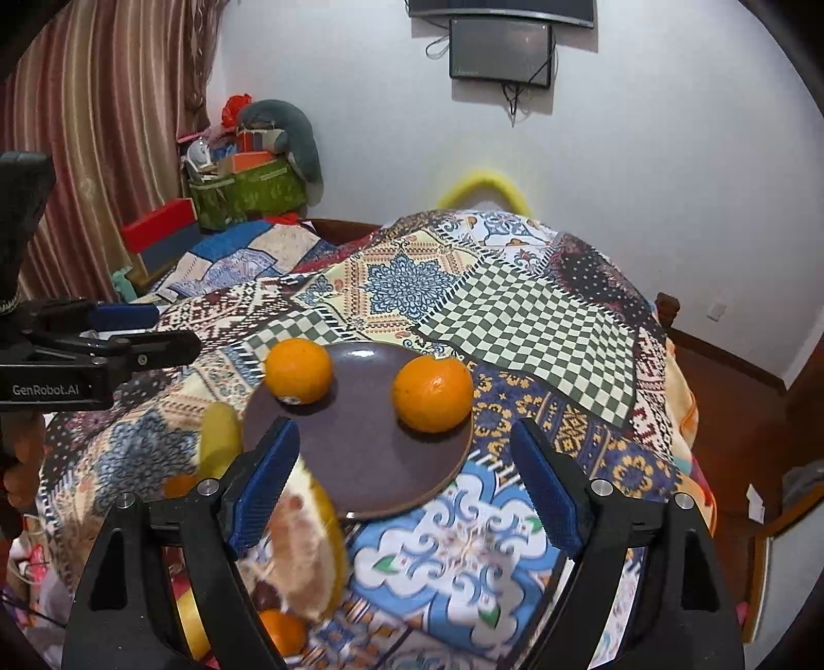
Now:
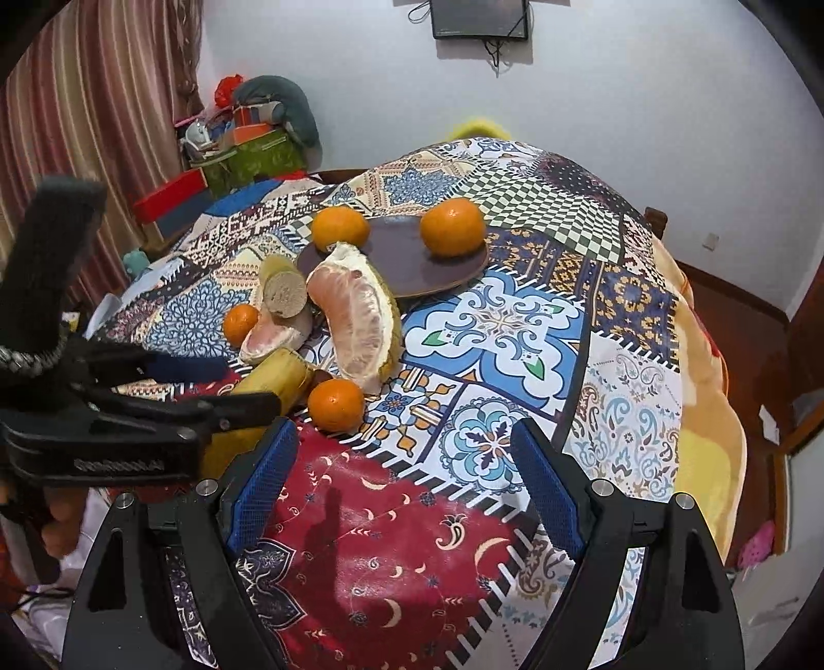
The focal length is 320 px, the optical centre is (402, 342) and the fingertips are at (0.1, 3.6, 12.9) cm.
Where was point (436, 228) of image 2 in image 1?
[410, 407]
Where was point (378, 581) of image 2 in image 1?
out of view
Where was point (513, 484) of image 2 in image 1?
out of view
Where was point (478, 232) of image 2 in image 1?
[462, 409]
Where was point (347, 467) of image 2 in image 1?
out of view
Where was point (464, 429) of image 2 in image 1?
[401, 668]
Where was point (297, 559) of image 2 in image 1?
out of view
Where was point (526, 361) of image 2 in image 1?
[481, 607]
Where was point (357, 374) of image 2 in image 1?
[298, 608]
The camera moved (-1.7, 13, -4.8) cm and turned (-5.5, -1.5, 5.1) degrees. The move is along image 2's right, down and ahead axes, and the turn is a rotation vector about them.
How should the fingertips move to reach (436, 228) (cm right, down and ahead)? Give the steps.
Match in image 1: (410, 407)
Lens distortion: small
Without the rotation = (410, 407) rotated by (5.5, 1.5, -5.1) degrees = (423, 374)
Parallax in y = 374 − 228 = 146 px
Pixels from centre = 374 − 342 = 32 px
Depth = (focal length × move down − pixels from centre × move ahead) / parallax = (320 × 13 − 32 × (-4.8)) / 146 = (4160 − (-153.6)) / 146 = 4313.6 / 146 = 29.5 cm
Right of the camera ≈ 3.4 cm
Down from the camera ≈ -11.0 cm
From the fingertips = (right, down, depth) − fingertips = (3.4, -11.0, 29.5) − (0.1, 3.6, 12.9) = (3.3, -14.6, 16.6) cm
Is that point where the fingertips would close? no
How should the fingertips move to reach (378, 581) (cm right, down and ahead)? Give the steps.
Match in image 1: out of view, so can't triangulate
Depth by eye ≈ 11.4 cm
Right of the camera ≈ -1.1 cm
Down from the camera ≈ 10.8 cm
From the fingertips = (right, down, depth) − fingertips = (-1.1, 10.8, 11.4) − (0.1, 3.6, 12.9) = (-1.2, 7.2, -1.5) cm
Is that point where the fingertips would close? no
